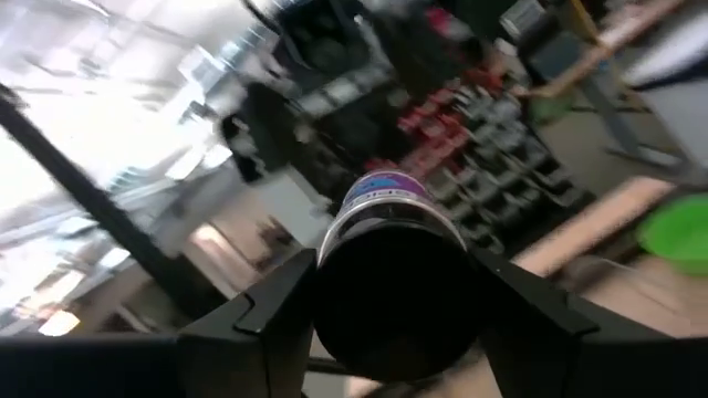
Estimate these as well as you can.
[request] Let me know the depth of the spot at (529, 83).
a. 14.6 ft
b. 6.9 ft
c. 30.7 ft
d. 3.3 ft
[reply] b. 6.9 ft
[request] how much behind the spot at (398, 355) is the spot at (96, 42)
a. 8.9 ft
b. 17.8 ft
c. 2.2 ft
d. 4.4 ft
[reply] a. 8.9 ft
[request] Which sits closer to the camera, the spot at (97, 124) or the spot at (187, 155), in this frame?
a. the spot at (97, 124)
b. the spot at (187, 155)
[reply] a. the spot at (97, 124)
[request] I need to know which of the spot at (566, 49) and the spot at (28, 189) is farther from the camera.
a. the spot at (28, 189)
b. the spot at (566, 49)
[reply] a. the spot at (28, 189)
